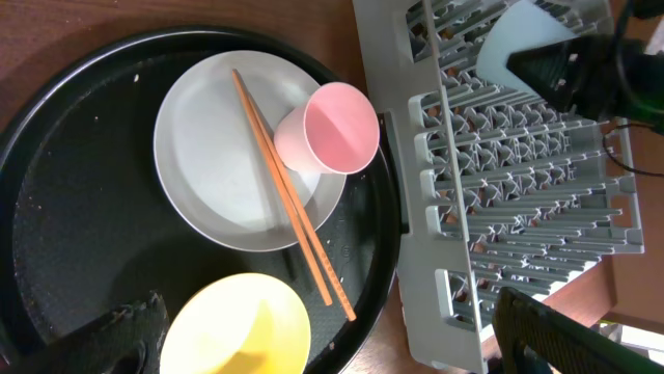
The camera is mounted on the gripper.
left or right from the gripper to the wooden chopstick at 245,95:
left
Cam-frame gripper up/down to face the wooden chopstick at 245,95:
up
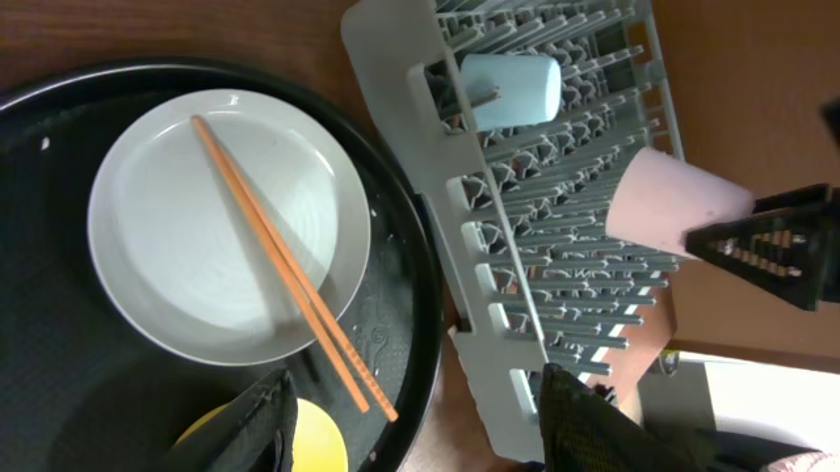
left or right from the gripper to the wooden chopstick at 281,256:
left
